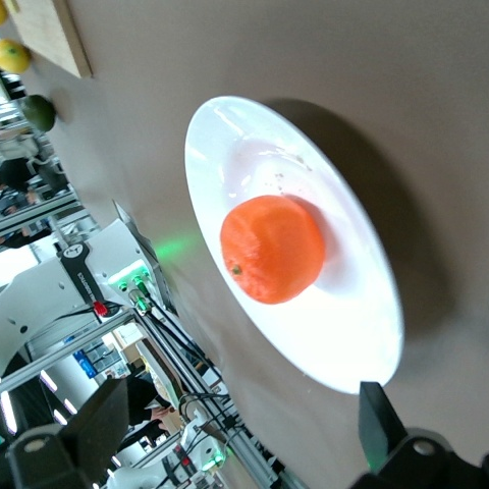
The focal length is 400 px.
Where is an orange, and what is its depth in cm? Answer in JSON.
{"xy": [272, 250], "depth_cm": 23.8}
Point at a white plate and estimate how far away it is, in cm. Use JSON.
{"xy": [351, 336], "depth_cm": 25.8}
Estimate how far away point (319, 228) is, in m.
0.258
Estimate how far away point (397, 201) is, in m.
0.202
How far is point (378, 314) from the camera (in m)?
0.216
